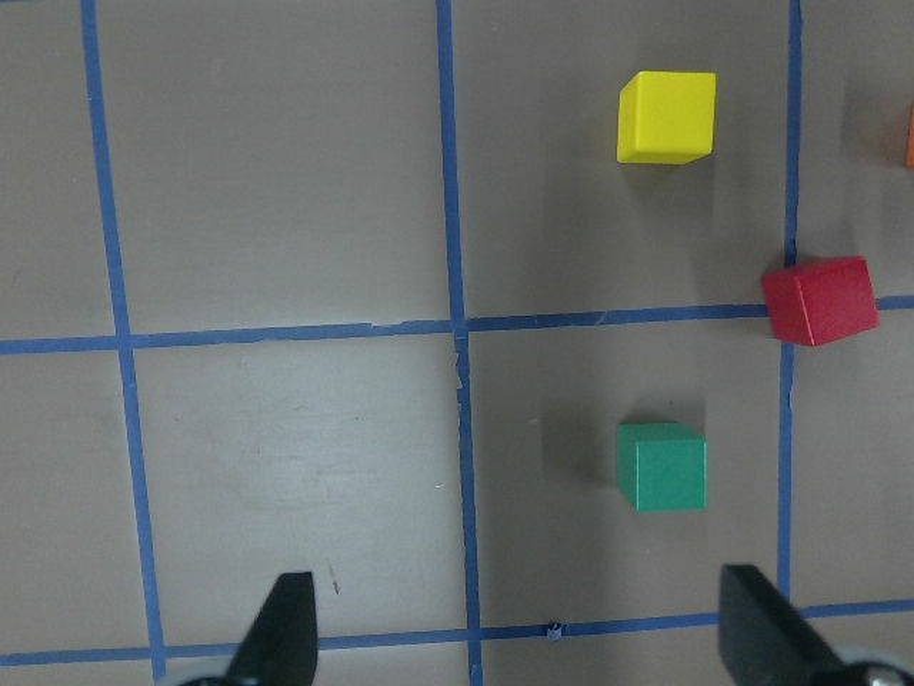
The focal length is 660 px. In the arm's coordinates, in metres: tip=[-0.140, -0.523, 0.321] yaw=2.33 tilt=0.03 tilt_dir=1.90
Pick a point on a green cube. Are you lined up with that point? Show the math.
Green cube: at (661, 458)
Going straight down, the gripper lands at: (467, 371)
Offset right in the picture ≈ 0.131 m
Offset up in the picture ≈ -0.054 m
Picture right, in the arm's axes = (cos(yaw), sin(yaw)) = (cos(2.33), sin(2.33)) = (-0.688, 0.725)
Picture up, in the arm's axes = (-sin(yaw), cos(yaw)) = (-0.725, -0.688)
Move = offset right × picture right + offset up × picture up = 0.131 × (-0.688, 0.725) + (-0.054) × (-0.725, -0.688) = (-0.051, 0.132) m
Target = tip + move = (-0.140, -0.523) + (-0.051, 0.132) = (-0.191, -0.391) m
Length of the move = √((-0.051)² + 0.132²) = 0.142 m
Lined up (within 0.02 m)? 0.142 ≥ 0.02, so no
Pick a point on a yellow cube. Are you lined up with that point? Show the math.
Yellow cube: at (664, 106)
Going straight down, the gripper lands at: (467, 371)
Offset right in the picture ≈ 0.125 m
Offset up in the picture ≈ 0.177 m
Picture right, in the arm's axes = (cos(yaw), sin(yaw)) = (cos(2.33), sin(2.33)) = (-0.688, 0.725)
Picture up, in the arm's axes = (-sin(yaw), cos(yaw)) = (-0.725, -0.688)
Move = offset right × picture right + offset up × picture up = 0.125 × (-0.688, 0.725) + 0.177 × (-0.725, -0.688) = (-0.214, -0.031) m
Target = tip + move = (-0.140, -0.523) + (-0.214, -0.031) = (-0.354, -0.554) m
Length of the move = √((-0.214)² + (-0.031)²) = 0.216 m
Lined up (within 0.02 m)? 0.216 ≥ 0.02, so no
